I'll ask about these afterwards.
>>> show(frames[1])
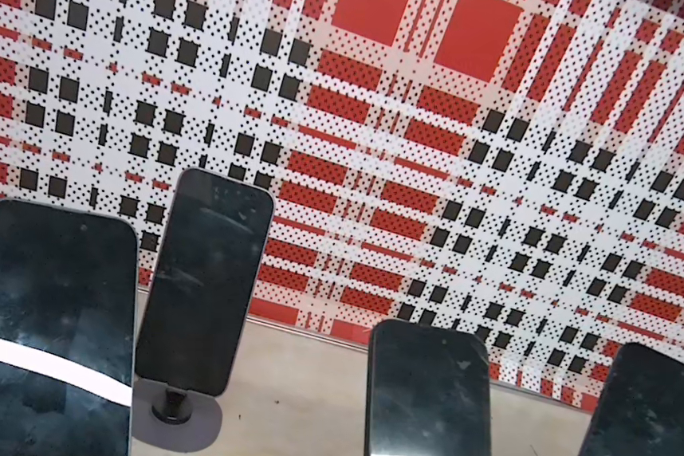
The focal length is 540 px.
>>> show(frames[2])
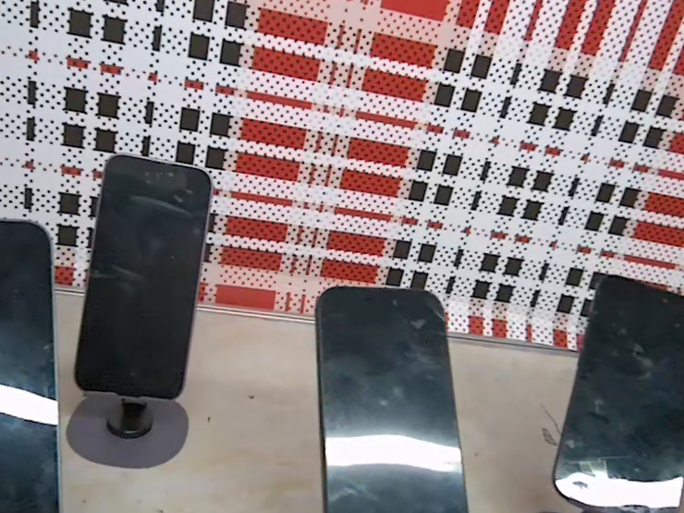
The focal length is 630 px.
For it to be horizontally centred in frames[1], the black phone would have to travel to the right.
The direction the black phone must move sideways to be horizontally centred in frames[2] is right.
